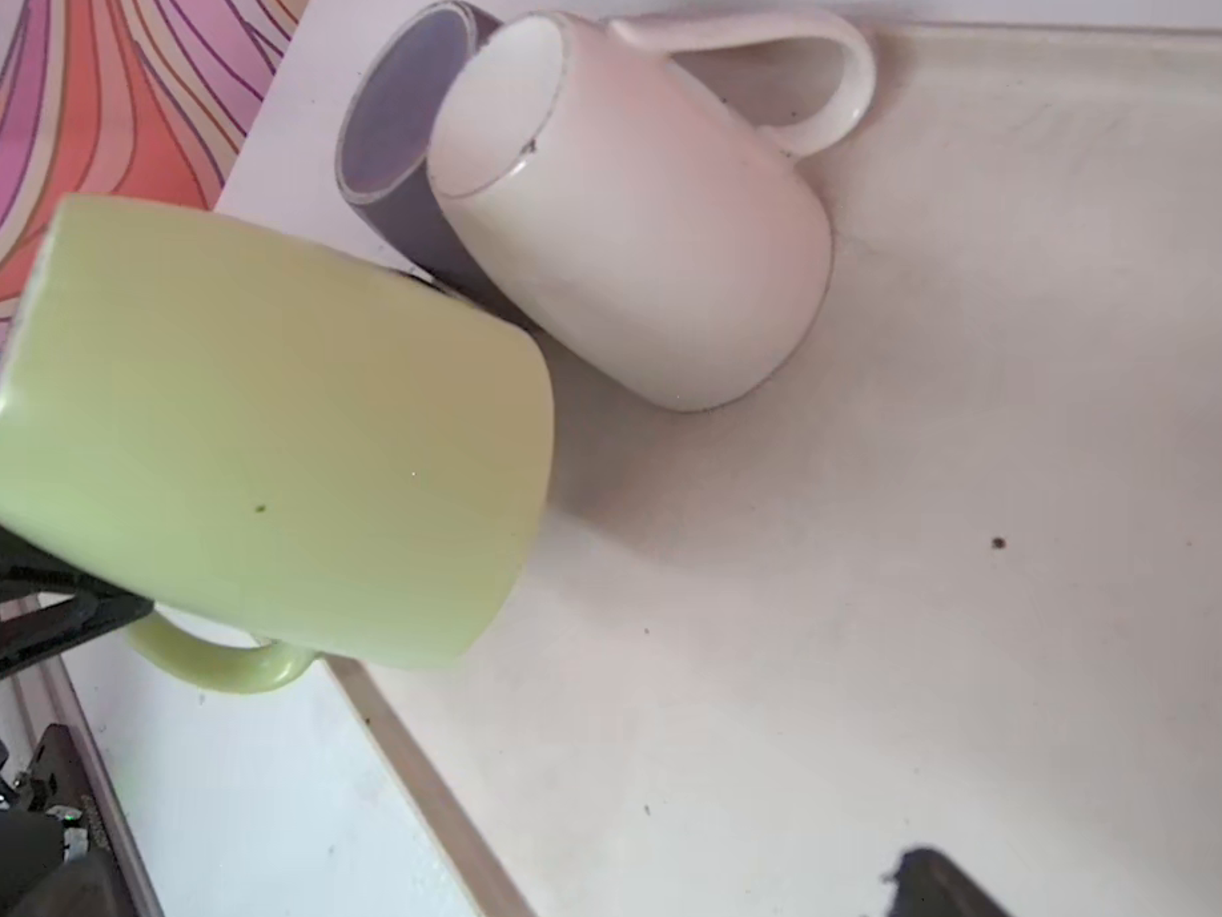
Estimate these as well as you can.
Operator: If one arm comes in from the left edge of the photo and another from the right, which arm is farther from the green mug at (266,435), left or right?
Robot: right
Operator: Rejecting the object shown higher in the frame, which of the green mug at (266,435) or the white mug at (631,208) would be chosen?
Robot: the green mug
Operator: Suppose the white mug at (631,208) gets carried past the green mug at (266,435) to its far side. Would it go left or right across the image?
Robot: left
